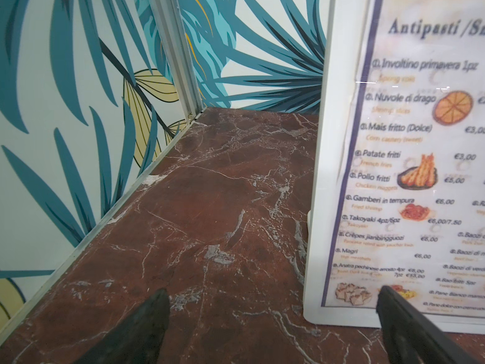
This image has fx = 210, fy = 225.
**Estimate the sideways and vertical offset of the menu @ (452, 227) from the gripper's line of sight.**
right: 10.4 cm, up: 0.9 cm

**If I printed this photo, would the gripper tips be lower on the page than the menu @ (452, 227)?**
yes

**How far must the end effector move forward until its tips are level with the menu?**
~3.3 cm

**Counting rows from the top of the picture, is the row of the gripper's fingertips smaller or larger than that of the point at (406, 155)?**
larger

